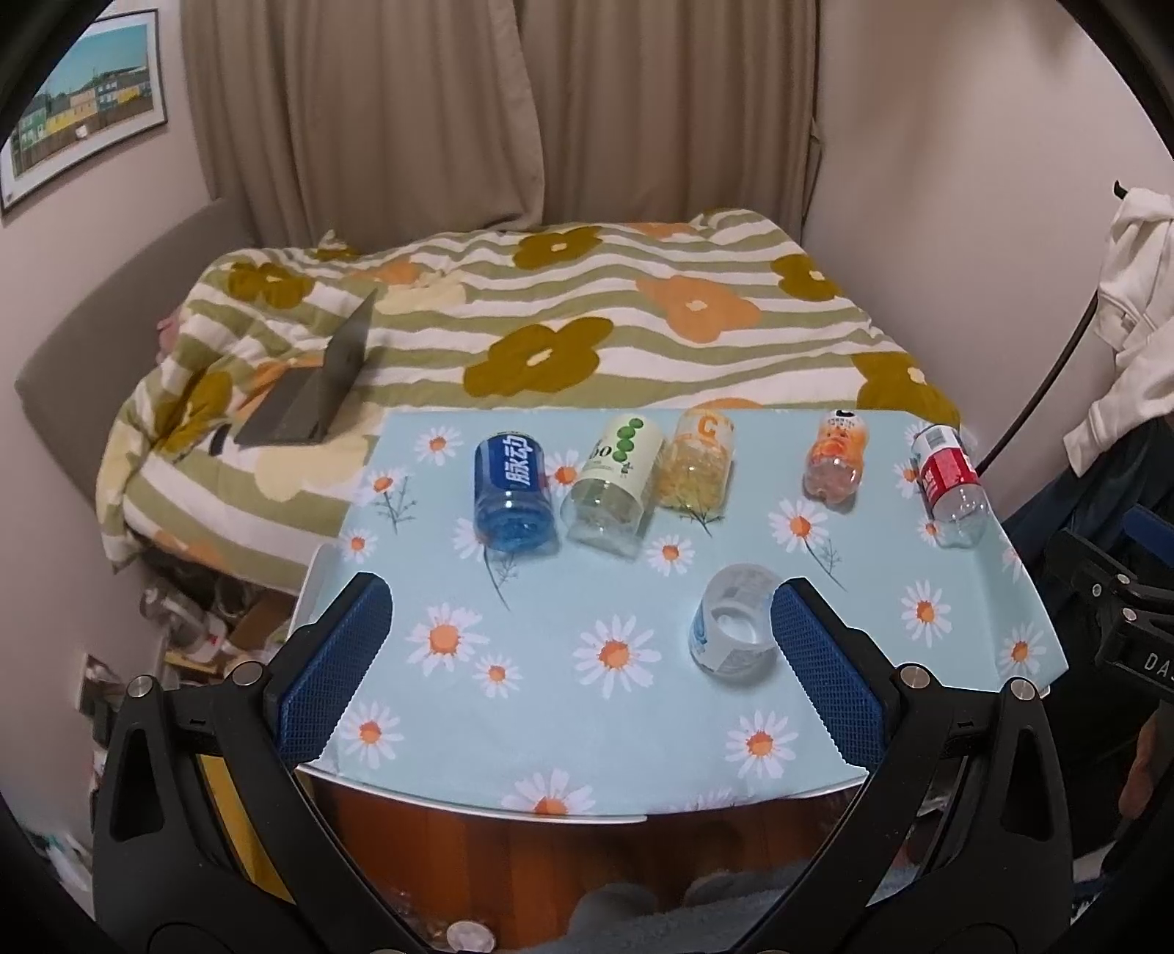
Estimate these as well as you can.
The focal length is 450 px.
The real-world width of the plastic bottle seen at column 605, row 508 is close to 63 mm.
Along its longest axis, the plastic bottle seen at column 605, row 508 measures 120 mm.
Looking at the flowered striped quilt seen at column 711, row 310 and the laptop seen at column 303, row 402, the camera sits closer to the laptop.
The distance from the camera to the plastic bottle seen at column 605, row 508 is 354 mm.
